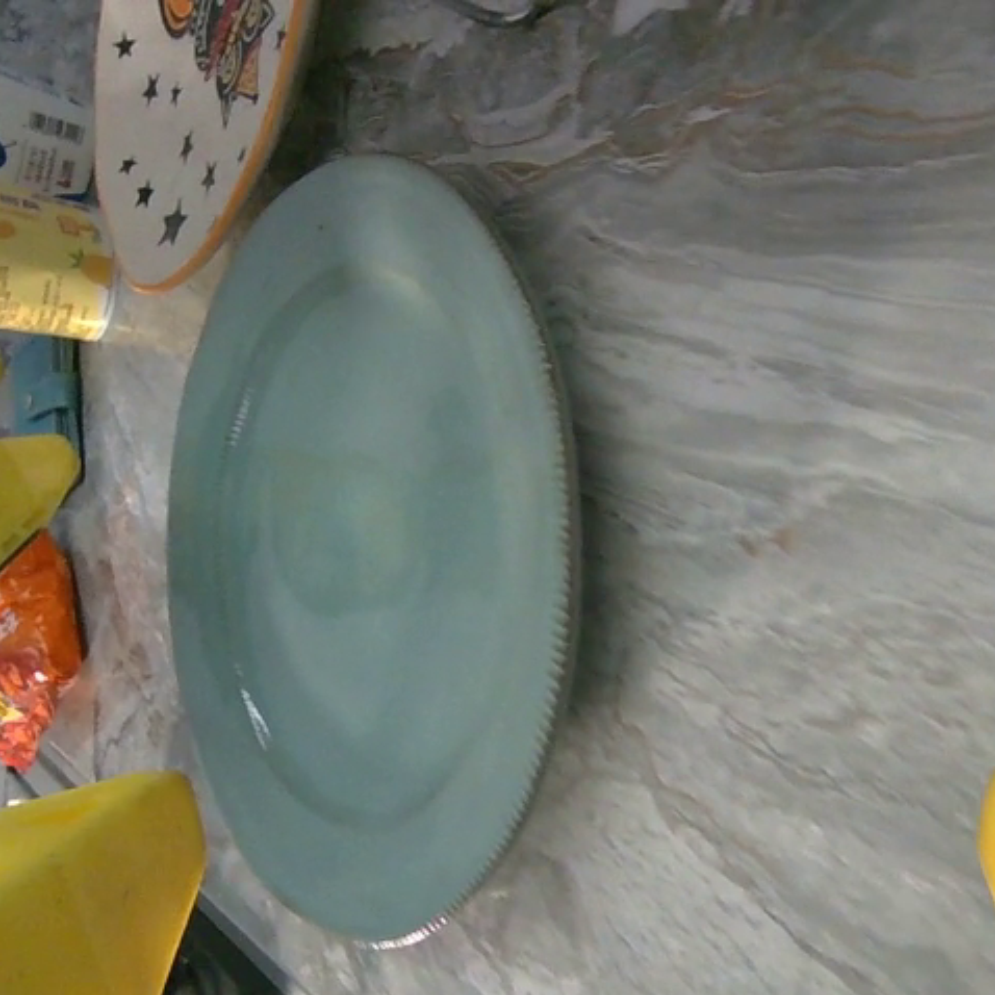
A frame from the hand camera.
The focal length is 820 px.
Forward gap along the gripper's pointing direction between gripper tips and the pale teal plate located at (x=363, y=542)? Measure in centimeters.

15.6 cm.

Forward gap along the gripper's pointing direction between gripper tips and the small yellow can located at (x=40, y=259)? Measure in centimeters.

35.4 cm.

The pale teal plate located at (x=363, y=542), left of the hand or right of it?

Left, I think.

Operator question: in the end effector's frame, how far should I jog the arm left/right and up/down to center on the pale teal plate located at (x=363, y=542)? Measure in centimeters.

Move the gripper 7.0 cm left and 4.9 cm down.

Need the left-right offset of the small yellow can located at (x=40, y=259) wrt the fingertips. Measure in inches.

I'd say 10.9 in left.

